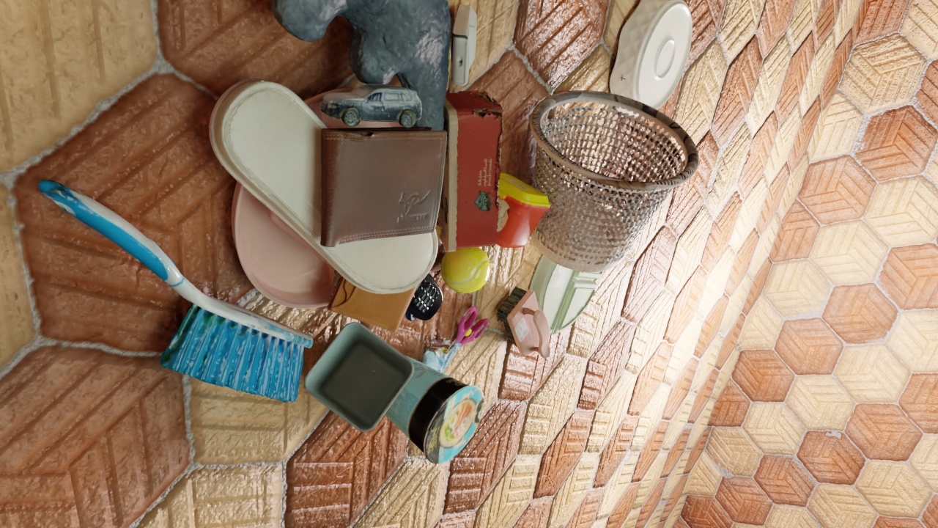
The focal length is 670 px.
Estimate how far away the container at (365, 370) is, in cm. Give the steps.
Edge pixels: (384, 341), (333, 411)
Physical size ~ 9.7 cm
Size in pixels = sqrt((384 - 333)**2 + (411 - 341)**2) = 87 px
Distance = focal length * physical size / size in pixels = 670 * 9.7 / 87 = 74.7 cm
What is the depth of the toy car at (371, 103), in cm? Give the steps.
Edge pixels: (320, 106), (422, 108)
Physical size ~ 8.8 cm
Size in pixels = sqrt((422 - 320)**2 + (108 - 106)**2) = 102 px
Distance = focal length * physical size / size in pixels = 670 * 8.8 / 102 = 57.8 cm
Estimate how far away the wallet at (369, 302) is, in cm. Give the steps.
Edge pixels: (434, 229), (379, 327)
Physical size ~ 12.1 cm
Size in pixels = sqrt((434 - 379)**2 + (327 - 229)**2) = 112 px
Distance = focal length * physical size / size in pixels = 670 * 12.1 / 112 = 72.4 cm
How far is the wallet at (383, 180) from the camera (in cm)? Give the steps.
Edge pixels: (320, 187), (442, 187)
Physical size ~ 10.9 cm
Size in pixels = 442 - 320 = 122 px
Distance = focal length * physical size / size in pixels = 670 * 10.9 / 122 = 59.9 cm
